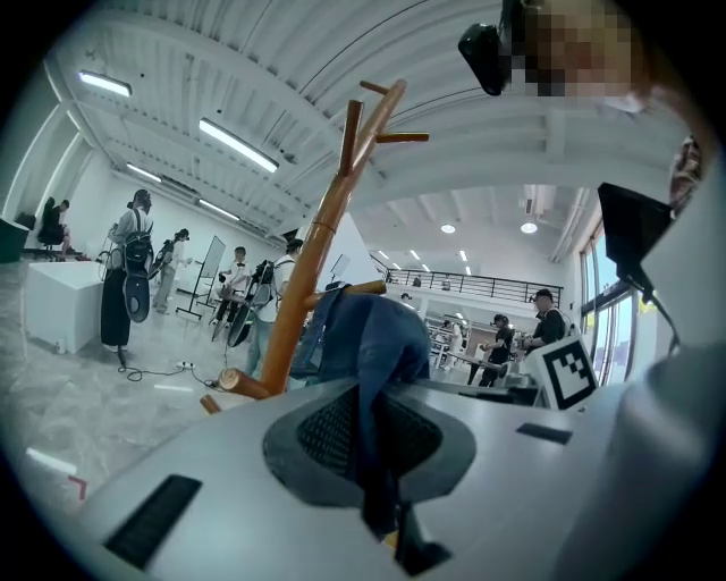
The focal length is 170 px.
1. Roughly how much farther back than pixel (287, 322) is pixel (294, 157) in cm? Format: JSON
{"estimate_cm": 142}
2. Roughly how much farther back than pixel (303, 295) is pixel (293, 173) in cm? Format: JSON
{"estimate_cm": 216}
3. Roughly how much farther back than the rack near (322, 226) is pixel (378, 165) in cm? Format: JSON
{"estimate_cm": 167}
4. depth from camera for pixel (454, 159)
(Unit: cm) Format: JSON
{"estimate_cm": 139}
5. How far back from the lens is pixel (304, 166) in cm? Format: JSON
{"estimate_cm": 215}
